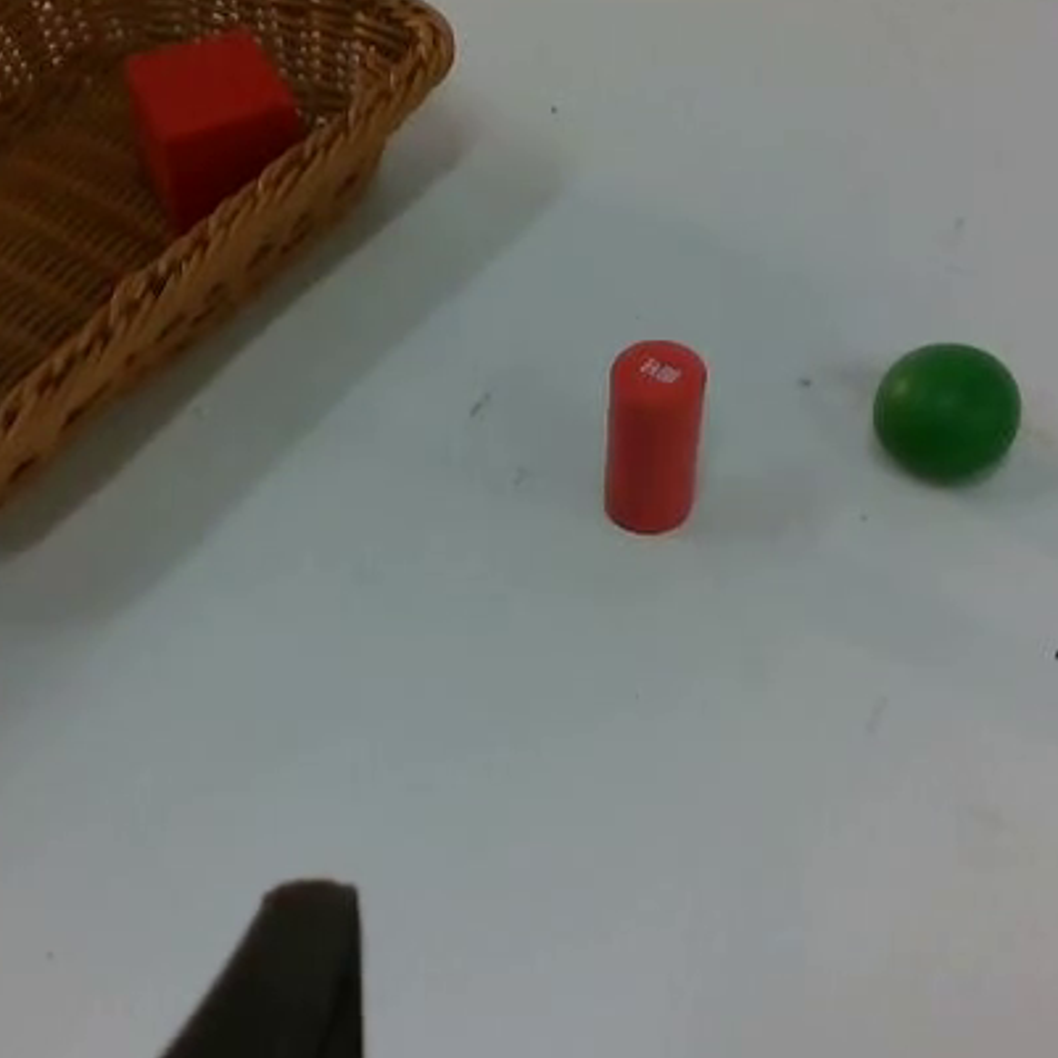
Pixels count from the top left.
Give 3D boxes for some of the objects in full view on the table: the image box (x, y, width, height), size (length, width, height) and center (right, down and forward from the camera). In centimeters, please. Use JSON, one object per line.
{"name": "red cylinder", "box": [604, 340, 103, 193], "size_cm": [2.8, 2.5, 6.0], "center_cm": [3.8, -2.5, 50.8]}
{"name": "green ball", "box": [873, 343, 148, 142], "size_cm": [4.1, 3.1, 3.9], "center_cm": [13.1, -3.2, 52.9]}

